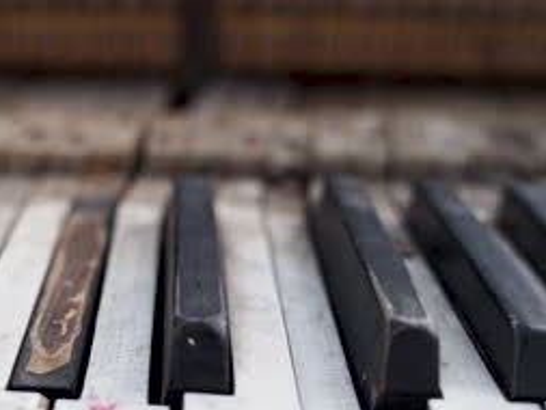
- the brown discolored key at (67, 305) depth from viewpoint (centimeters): 28.2
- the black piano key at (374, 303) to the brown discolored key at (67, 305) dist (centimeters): 6.7
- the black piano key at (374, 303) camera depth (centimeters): 25.9
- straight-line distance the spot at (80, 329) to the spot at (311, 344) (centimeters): 4.9
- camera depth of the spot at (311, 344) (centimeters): 27.2
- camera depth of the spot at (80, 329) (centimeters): 27.1
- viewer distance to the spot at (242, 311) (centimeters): 28.1
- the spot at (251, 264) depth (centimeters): 30.4
